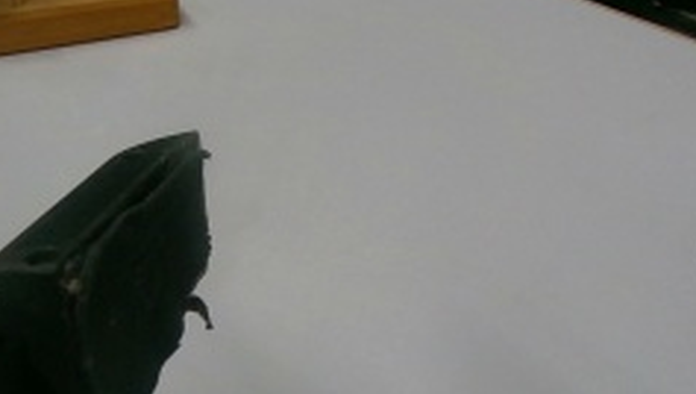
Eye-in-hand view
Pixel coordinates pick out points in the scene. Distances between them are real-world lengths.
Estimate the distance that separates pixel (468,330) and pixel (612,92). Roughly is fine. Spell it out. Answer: twenty-one centimetres
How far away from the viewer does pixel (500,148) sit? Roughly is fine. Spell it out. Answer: thirty-two centimetres
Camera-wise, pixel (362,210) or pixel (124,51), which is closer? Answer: pixel (362,210)
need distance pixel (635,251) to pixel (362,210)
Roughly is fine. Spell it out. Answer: twelve centimetres
